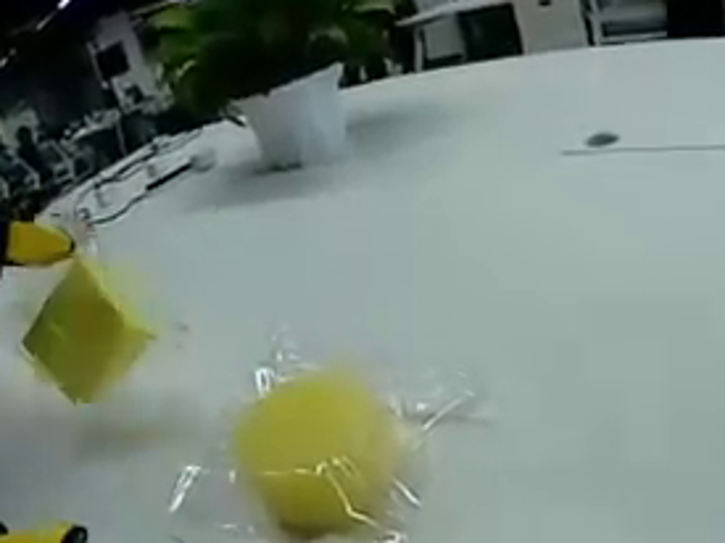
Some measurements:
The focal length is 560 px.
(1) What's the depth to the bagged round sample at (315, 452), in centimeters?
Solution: 24.4 centimeters, roughly.
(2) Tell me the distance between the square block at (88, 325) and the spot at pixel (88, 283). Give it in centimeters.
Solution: roughly 2.8 centimeters
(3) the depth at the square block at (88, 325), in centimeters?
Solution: It's about 34.4 centimeters away.
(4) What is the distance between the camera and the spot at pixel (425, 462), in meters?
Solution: Approximately 0.269 meters.
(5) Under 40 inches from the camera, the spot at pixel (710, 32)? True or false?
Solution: false
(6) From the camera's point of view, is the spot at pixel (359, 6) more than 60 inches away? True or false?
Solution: false
